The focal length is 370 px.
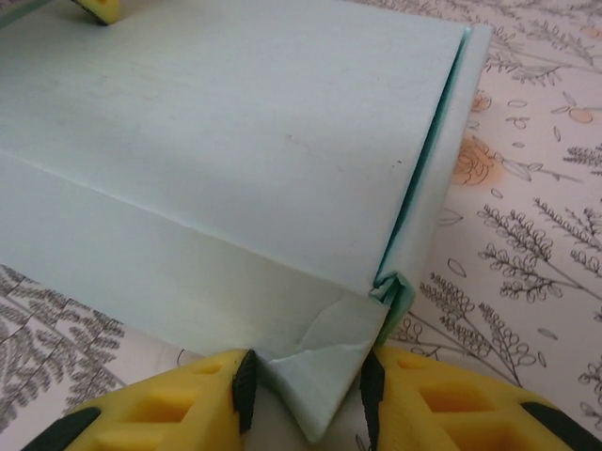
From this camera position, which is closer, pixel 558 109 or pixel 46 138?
pixel 46 138

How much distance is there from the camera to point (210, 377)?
0.074 m

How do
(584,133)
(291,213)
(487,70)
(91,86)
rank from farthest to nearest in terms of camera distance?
(487,70)
(584,133)
(91,86)
(291,213)

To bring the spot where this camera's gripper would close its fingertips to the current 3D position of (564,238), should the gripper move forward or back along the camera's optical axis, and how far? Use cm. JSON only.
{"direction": "forward", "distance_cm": 2.6}

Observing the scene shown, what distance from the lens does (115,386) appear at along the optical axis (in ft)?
0.307

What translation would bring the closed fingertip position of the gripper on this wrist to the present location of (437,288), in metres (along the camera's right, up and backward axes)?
(0.039, 0.017, -0.016)

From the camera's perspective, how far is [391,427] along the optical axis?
0.231 ft

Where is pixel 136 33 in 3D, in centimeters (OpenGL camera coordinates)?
(-5.2, 6.0, -11.3)

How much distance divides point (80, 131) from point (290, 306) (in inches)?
2.53

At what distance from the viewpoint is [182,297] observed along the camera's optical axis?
0.084 meters

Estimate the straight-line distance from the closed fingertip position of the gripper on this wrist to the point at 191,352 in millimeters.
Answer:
32

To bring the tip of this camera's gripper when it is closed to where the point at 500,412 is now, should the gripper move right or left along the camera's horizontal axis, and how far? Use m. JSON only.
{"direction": "right", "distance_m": 0.031}

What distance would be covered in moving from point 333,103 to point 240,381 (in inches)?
2.75

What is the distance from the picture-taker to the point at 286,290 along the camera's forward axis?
0.071 metres

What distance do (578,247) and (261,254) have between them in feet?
0.356

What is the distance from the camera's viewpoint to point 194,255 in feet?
0.245

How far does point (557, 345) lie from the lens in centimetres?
10.0

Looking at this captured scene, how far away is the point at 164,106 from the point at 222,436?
76 mm

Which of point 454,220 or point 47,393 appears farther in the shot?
point 454,220

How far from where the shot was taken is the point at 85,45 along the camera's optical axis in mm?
109

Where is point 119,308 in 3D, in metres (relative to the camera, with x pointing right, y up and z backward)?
(-0.050, -0.022, -0.098)

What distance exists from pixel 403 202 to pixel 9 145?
0.089 m

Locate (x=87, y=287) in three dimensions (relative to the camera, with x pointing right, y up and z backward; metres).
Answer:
(-0.059, -0.017, -0.099)

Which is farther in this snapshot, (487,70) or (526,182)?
(487,70)

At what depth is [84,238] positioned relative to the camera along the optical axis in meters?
0.085

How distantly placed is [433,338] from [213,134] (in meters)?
0.079

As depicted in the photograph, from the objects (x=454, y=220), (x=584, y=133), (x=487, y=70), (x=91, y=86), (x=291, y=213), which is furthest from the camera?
(x=487, y=70)
